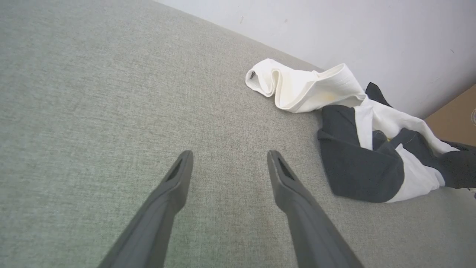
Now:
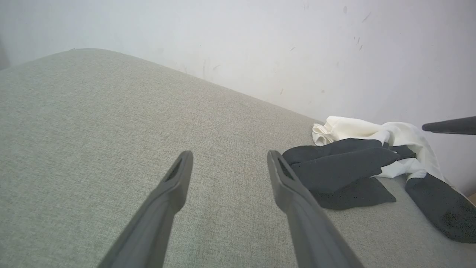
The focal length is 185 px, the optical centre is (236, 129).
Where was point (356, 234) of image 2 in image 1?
[313, 141]
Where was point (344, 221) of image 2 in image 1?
[302, 130]
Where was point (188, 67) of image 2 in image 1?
out of view
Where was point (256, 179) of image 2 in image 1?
[206, 91]
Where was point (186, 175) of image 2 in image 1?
on the gripper
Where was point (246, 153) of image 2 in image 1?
[194, 66]
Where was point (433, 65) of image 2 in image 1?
out of view
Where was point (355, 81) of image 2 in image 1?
[319, 8]
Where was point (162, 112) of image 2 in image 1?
[78, 18]
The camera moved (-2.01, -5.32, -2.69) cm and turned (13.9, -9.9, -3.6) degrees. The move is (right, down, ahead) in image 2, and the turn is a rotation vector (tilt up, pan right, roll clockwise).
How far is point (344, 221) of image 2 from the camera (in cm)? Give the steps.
Match in image 1: (302, 130)
Lens distortion: small
Corrected for the turn = (302, 130) rotated by (-13.9, 9.9, 3.6) degrees = (342, 184)
Parallax in y = 184 - 221 = -37 px
Pixels from centre = 184 - 129 = 55 px
Depth = (focal length × move down - pixels from centre × move ahead) / parallax = (185 × (-5.32) - 55 × (-2.69)) / (-37) = (-984.2 - (-147.95)) / (-37) = -836.25 / (-37) = 22.6 cm
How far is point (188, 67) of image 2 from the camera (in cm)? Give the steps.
Match in image 1: out of view, so can't triangulate
Estimated depth ≈ 58.0 cm
